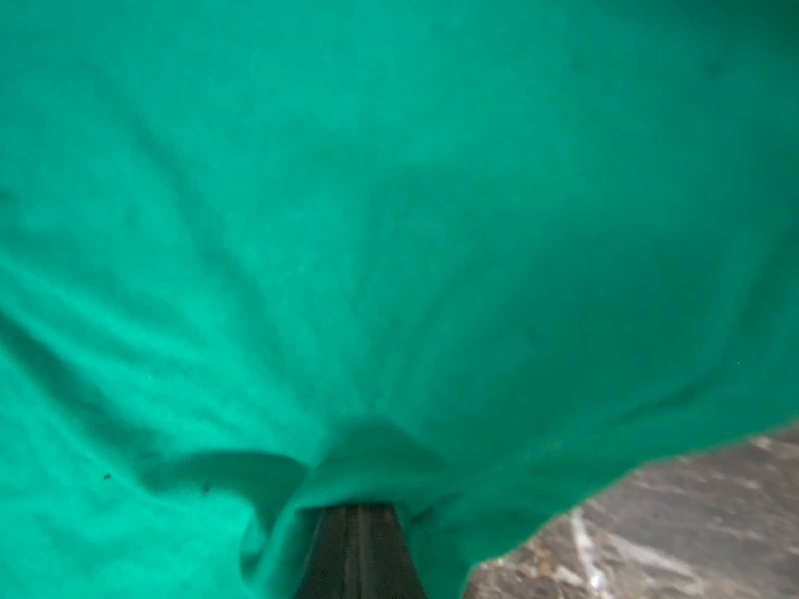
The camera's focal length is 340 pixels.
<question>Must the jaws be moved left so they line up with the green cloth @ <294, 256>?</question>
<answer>Yes.</answer>
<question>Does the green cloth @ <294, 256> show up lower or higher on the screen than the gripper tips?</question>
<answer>Higher.</answer>
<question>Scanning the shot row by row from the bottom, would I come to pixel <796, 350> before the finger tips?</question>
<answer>No.</answer>
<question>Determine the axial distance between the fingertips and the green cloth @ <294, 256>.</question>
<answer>0.015 m.</answer>
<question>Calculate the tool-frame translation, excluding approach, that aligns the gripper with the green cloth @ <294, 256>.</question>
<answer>Left by 0.016 m, then up by 0.060 m.</answer>
